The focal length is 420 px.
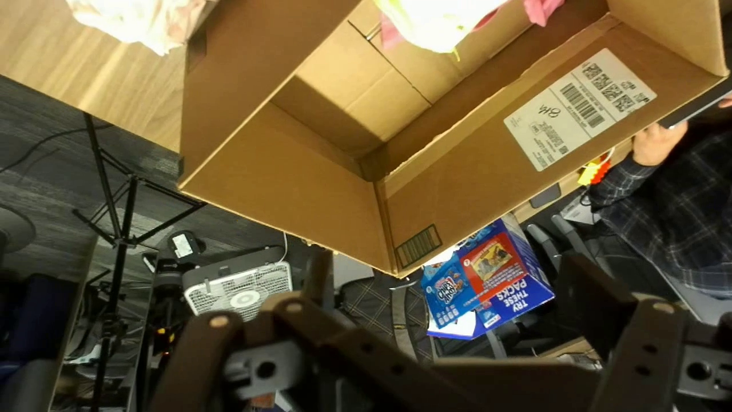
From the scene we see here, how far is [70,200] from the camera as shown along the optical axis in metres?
1.656

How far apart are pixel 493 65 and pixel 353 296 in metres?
0.986

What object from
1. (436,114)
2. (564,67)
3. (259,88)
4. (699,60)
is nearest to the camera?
(259,88)

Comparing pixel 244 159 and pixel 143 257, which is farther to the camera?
pixel 143 257

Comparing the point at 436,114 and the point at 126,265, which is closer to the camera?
the point at 436,114

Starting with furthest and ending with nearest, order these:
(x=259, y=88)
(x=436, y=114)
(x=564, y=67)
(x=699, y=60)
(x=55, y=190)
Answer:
(x=55, y=190), (x=436, y=114), (x=564, y=67), (x=699, y=60), (x=259, y=88)

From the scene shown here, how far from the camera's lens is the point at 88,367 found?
5.878 ft

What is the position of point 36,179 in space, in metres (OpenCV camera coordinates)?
(-1.217, -0.104, 1.544)

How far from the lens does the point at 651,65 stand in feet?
1.582

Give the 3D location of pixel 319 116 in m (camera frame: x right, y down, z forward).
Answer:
(-0.077, -0.147, 0.670)

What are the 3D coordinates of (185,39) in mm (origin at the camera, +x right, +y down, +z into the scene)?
(-206, -190, 473)

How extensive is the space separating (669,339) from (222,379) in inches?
3.98

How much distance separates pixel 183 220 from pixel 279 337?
1.783m

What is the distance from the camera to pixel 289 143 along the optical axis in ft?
1.933

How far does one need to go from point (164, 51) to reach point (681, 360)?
0.579 meters

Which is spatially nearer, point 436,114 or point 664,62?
point 664,62

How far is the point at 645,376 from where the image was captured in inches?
3.25

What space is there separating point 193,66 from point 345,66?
21.3cm

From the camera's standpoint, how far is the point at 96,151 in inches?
51.99

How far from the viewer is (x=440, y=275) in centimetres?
91.2

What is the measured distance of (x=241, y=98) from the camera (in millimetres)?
360

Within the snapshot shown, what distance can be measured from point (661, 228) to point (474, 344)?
102.0cm

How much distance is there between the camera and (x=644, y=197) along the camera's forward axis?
1.047m
